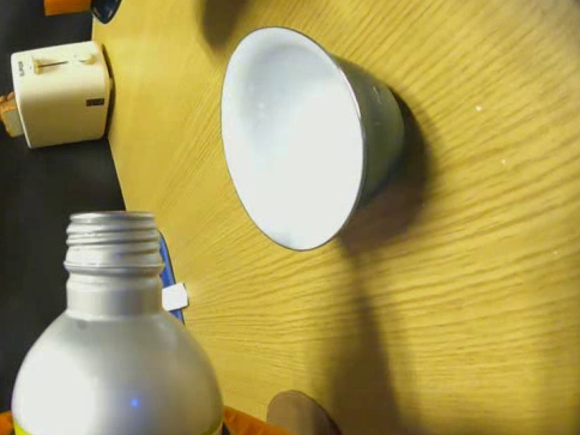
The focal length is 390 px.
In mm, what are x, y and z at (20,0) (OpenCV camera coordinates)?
(-437, -489, 483)

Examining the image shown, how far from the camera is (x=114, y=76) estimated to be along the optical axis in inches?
19.55

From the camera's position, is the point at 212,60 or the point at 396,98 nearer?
the point at 396,98

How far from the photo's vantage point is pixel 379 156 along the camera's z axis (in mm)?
126

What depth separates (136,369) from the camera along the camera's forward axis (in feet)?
0.264

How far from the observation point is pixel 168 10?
0.291m

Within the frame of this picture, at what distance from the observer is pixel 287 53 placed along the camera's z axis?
125mm

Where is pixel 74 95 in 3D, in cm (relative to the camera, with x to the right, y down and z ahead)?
(-29.0, -20.8, 46.0)

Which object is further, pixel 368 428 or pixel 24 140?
pixel 24 140

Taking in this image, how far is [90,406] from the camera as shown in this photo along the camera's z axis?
7.1cm

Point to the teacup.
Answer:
[306,136]

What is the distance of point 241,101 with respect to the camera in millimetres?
150

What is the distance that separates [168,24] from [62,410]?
34.8cm

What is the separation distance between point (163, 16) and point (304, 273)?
0.285 metres

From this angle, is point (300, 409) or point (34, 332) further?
point (34, 332)

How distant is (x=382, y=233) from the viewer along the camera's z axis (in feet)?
0.570

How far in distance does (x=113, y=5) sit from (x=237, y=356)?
0.320 m

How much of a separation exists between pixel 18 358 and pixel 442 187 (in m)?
0.497

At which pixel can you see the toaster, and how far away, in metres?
(62,91), 0.445 metres

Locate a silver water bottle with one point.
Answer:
[116,393]
